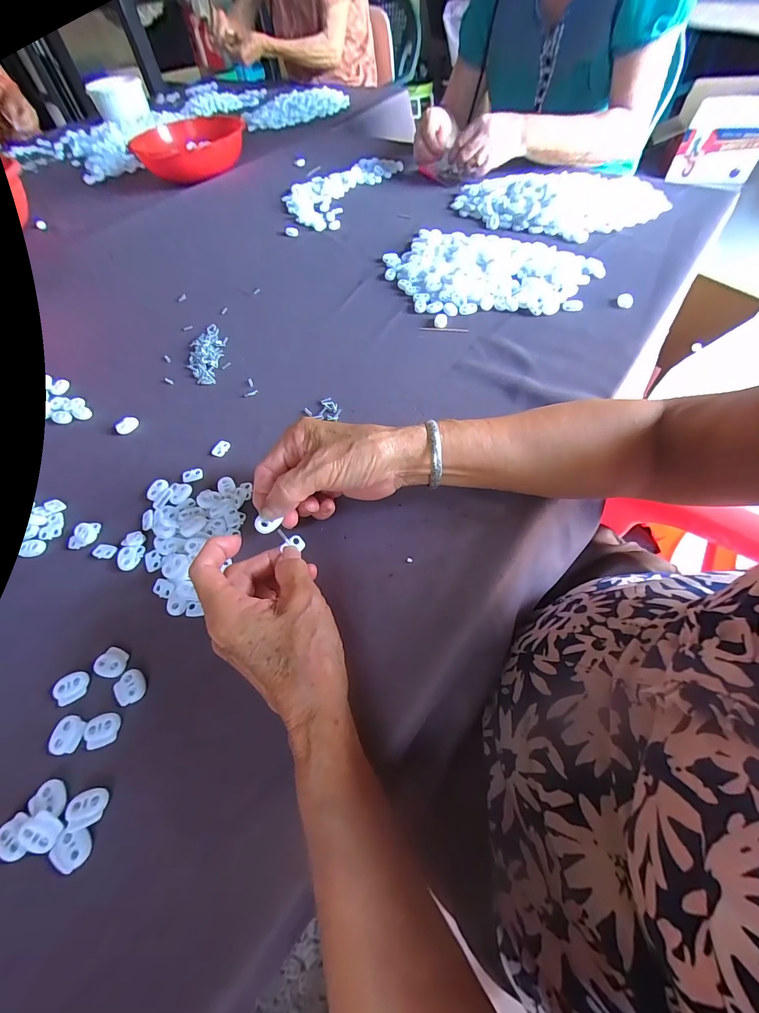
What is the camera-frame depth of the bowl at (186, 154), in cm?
82.9
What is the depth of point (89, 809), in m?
0.233
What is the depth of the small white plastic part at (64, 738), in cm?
25.6
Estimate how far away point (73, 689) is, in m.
0.271
